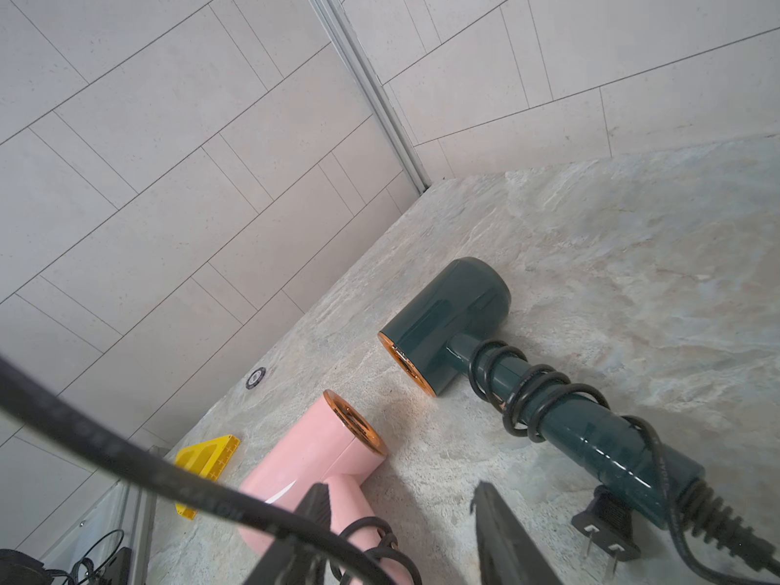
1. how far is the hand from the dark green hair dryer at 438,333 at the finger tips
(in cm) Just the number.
19.2
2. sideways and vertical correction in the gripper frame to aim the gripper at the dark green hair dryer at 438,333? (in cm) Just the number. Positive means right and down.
3.1, 5.6
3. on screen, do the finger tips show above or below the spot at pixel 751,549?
above
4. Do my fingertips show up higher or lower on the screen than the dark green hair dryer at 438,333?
lower
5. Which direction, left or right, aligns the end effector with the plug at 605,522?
right
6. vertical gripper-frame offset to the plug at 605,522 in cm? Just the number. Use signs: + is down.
7.8
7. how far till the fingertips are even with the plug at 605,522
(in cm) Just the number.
4.3
